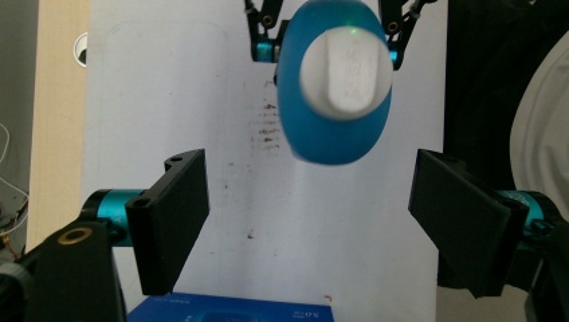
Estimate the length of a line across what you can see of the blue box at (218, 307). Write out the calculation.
Physical span ~ 24.6 cm
Opposite edges: (138, 307), (329, 307)
Apparent span = 329 - 138 = 191 px
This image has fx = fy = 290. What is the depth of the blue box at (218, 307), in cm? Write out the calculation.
Depth = focal length * physical span / apparent span = 290 * 24.6 / 191 = 37.4 cm
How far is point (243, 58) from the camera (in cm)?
40.5
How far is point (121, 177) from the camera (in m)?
0.408
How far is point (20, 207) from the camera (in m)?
1.108
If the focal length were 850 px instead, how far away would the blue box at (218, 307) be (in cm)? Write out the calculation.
Depth = focal length * physical span / apparent span = 850 * 24.6 / 191 = 109.5 cm
